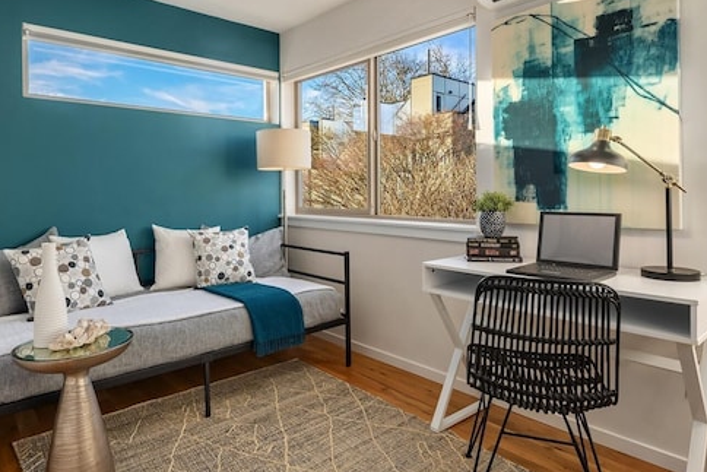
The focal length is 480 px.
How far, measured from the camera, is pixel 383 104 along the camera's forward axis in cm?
333

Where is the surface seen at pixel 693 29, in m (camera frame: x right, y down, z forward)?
(1.32, -0.81, 1.91)

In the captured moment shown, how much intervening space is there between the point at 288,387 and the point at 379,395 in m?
0.52

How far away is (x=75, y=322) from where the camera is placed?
2349mm

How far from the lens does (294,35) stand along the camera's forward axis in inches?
150

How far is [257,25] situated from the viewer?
374 cm

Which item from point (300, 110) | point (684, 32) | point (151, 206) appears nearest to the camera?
point (684, 32)

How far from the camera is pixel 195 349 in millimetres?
2467

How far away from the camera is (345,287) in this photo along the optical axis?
10.3ft

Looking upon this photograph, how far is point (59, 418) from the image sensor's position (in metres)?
1.76

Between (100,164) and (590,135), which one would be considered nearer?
(590,135)

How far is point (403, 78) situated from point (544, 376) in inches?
85.3

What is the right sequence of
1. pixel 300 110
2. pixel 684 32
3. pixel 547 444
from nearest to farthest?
pixel 684 32 → pixel 547 444 → pixel 300 110

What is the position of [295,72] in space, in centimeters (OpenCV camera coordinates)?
(-47, -133, 380)

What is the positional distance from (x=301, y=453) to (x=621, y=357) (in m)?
1.38

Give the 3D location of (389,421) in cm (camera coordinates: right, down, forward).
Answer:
(17, 91, 243)

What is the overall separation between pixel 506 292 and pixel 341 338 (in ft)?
6.85

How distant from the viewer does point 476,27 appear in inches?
102

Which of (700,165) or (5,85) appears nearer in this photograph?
(700,165)

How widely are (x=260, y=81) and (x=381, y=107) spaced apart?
1.21 metres

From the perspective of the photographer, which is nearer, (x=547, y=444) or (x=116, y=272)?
(x=547, y=444)

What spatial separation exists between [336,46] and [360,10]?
31 centimetres

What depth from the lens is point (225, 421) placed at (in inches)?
94.8
